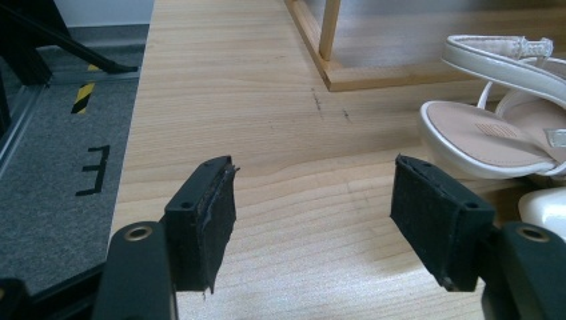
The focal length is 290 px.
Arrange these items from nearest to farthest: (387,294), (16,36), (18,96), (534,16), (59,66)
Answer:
(387,294) < (534,16) < (16,36) < (18,96) < (59,66)

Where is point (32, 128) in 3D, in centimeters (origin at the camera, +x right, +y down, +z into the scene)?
(-90.0, -11.4, 103.2)

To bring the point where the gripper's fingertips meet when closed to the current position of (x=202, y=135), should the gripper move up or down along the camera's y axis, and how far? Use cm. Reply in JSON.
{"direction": "up", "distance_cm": 2.6}

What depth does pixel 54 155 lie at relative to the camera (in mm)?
964

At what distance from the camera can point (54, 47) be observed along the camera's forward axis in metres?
1.341

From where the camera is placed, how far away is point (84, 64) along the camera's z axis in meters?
1.281

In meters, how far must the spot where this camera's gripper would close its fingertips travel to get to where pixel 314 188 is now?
0.079

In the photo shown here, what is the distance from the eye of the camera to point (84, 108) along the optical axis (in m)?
1.109

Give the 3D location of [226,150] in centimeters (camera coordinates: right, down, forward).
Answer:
(-4.1, -0.7, 20.9)

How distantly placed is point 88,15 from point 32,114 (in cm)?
50.6

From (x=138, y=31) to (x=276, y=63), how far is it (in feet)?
4.573

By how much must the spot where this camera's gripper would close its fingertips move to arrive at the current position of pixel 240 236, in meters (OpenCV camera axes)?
(-0.034, 0.037, 0.053)

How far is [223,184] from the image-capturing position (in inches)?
3.47

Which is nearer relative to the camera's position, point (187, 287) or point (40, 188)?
point (187, 287)

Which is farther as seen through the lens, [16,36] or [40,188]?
[16,36]

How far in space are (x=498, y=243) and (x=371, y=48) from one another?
0.895 ft

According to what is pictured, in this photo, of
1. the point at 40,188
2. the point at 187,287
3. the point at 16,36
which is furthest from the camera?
the point at 16,36

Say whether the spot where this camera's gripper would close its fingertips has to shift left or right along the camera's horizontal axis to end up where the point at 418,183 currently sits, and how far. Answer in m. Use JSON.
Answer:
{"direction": "right", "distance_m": 0.031}

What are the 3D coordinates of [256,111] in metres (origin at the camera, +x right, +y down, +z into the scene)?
(-0.021, -0.040, 0.237)

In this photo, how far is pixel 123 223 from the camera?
168mm

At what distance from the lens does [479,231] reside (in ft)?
0.228

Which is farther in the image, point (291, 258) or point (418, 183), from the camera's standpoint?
point (291, 258)

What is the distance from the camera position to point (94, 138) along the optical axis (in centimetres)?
102.1

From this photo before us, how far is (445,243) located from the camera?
74mm

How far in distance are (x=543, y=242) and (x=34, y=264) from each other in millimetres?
1016

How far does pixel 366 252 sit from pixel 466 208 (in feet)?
0.343

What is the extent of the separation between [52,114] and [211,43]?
1.118 meters
